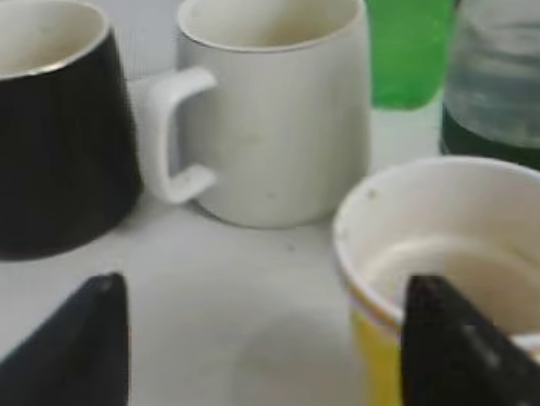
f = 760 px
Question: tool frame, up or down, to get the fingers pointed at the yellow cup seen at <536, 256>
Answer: Move down.

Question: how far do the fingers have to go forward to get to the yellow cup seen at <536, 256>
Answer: Looks like 8.9cm.

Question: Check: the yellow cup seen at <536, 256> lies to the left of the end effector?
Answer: no

